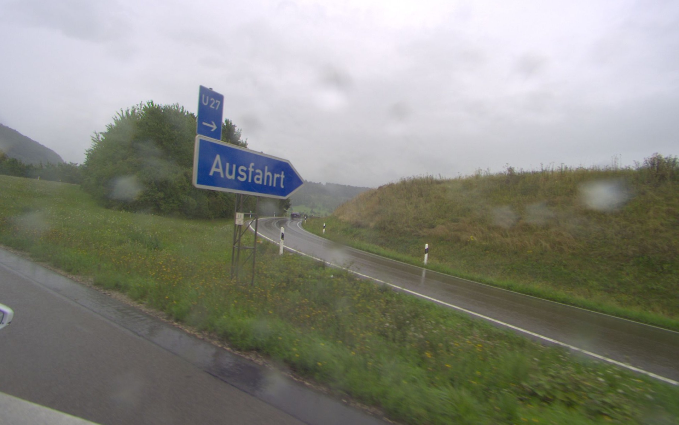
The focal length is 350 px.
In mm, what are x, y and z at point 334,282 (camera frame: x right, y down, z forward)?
(-155, 1343, 8133)

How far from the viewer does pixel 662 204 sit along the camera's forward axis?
1616 cm

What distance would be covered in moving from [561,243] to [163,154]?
1735 centimetres

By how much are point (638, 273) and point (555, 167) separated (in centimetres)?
1179

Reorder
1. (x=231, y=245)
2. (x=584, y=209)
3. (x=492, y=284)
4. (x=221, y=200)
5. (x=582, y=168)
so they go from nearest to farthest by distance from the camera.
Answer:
(x=221, y=200), (x=492, y=284), (x=231, y=245), (x=584, y=209), (x=582, y=168)

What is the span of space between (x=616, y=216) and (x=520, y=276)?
5.68 meters

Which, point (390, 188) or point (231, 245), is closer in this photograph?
point (231, 245)

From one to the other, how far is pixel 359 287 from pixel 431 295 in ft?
5.81

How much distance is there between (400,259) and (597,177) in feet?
42.5

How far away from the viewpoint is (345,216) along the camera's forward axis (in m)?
42.2

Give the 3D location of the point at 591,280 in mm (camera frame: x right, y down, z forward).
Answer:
(10092, 2264, 14055)

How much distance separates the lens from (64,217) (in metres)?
16.4

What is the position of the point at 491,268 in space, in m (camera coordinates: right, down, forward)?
(7.45, 2.23, 17.27)

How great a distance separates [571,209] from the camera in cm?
1857

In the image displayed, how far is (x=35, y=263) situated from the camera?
670 cm

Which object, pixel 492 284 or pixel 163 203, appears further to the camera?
pixel 492 284

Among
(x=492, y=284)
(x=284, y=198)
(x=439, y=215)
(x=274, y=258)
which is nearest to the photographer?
(x=284, y=198)

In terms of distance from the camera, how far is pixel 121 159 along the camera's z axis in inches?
1454

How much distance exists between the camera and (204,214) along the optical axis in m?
7.05

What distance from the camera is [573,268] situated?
1509 centimetres

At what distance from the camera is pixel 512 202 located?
22.7 metres

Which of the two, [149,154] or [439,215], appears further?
[439,215]

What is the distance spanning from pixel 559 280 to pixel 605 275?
157 cm
